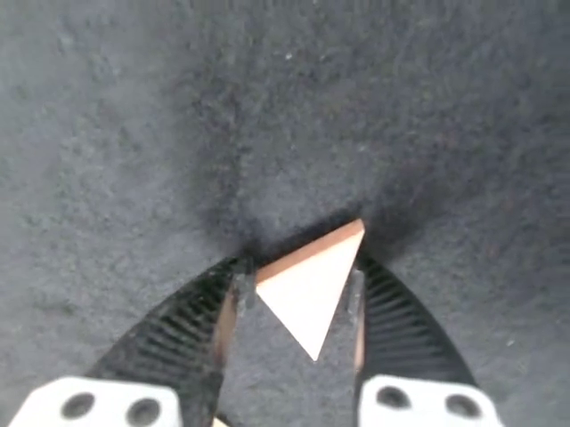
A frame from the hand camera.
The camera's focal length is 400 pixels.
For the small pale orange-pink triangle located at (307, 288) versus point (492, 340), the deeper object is point (492, 340).
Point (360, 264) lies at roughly 11.3 centimetres from the camera.
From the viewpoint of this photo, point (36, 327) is 13.6 centimetres away.
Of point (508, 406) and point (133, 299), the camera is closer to point (133, 299).
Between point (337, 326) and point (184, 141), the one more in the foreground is point (184, 141).
